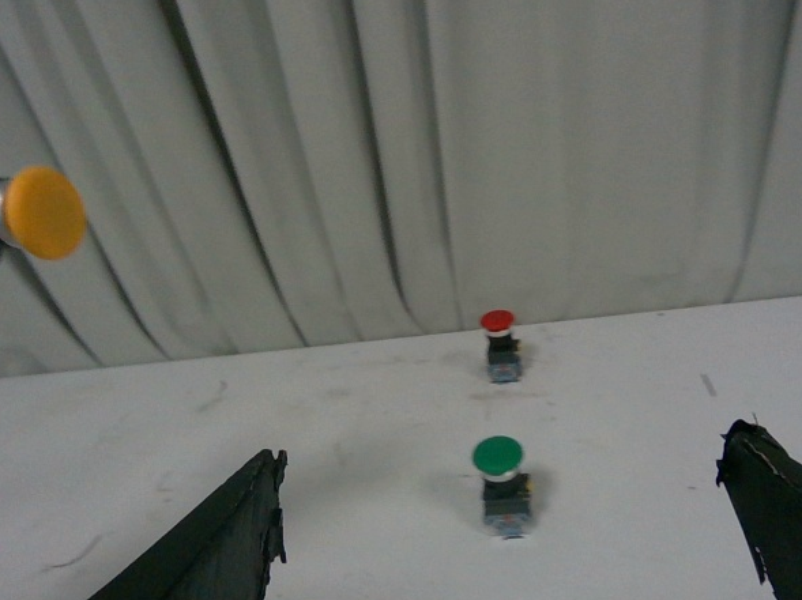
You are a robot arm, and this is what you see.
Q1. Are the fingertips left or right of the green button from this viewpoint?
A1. left

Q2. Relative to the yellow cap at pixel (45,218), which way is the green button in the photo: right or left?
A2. right

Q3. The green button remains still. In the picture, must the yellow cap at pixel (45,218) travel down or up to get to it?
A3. down

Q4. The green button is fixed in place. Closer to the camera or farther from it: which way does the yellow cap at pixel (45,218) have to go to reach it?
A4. farther

